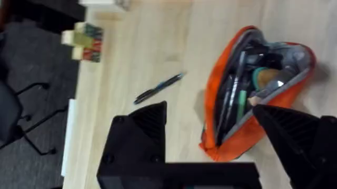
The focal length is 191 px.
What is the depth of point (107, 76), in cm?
49.8
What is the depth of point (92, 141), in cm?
51.3
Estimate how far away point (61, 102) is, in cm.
191.4
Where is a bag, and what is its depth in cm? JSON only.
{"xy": [247, 94], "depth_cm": 32.2}
